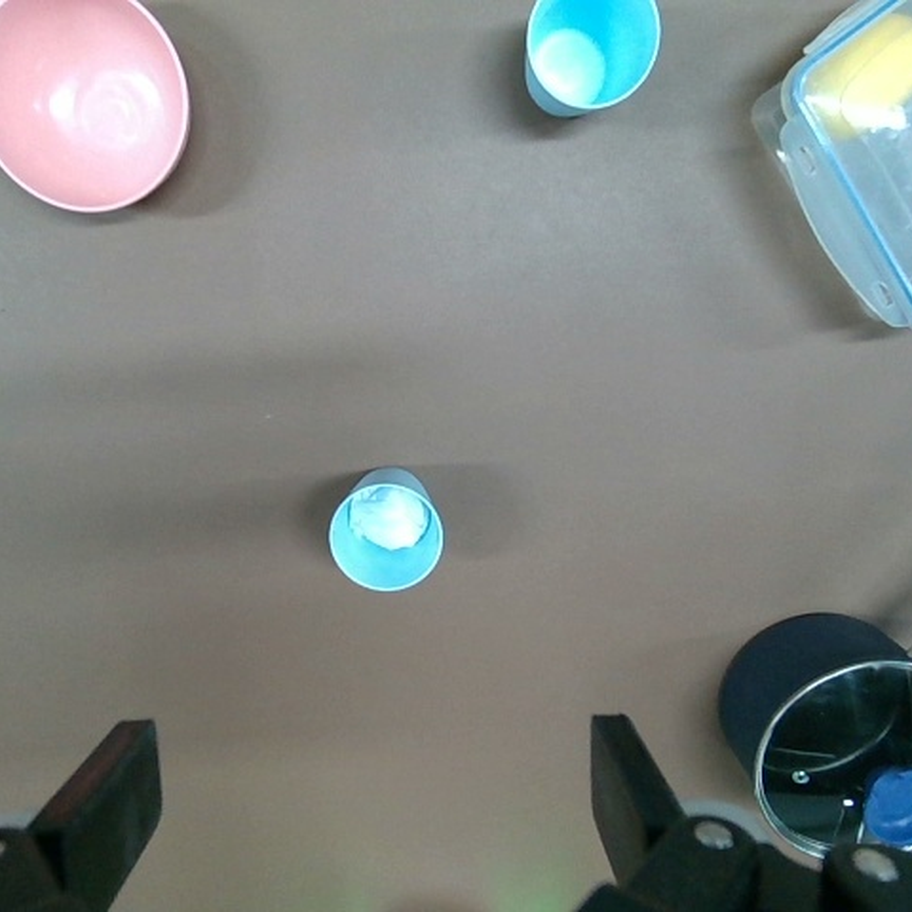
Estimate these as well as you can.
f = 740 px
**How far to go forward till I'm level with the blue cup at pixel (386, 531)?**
394mm

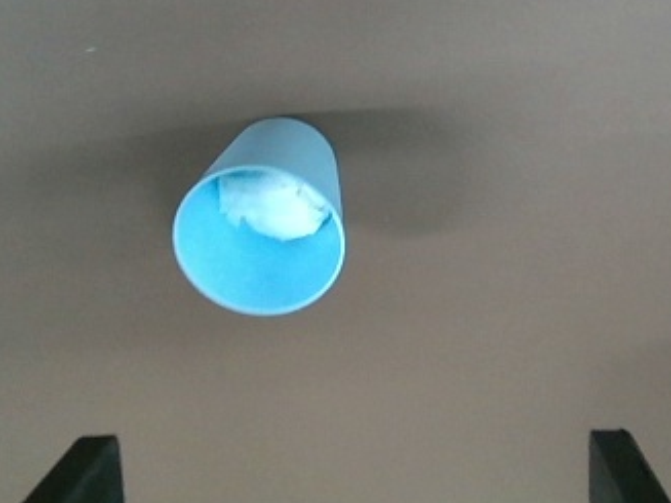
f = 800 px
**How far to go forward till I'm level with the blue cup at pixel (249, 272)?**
230mm

